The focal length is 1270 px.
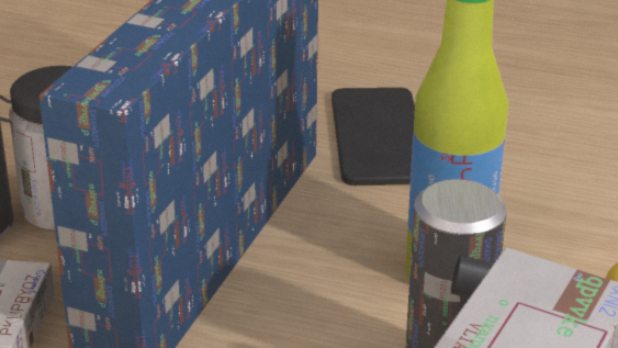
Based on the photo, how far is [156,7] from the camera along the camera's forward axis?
2.609 ft

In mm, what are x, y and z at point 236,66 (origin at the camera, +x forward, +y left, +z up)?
(822, 47, 69)

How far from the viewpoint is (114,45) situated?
75.1cm

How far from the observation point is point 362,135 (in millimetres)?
1033

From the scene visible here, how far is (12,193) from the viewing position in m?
0.973

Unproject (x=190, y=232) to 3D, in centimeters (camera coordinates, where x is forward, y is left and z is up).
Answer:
(80.7, 7.5, -3.7)

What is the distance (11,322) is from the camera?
0.803m

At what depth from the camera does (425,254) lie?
28.74 inches

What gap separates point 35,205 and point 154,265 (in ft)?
0.611

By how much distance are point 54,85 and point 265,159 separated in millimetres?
232

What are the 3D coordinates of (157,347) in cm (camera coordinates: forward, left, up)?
(79.6, 9.4, -10.8)

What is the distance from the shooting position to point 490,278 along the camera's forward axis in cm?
62.6

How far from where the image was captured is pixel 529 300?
2.006ft

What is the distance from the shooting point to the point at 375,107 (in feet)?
3.518
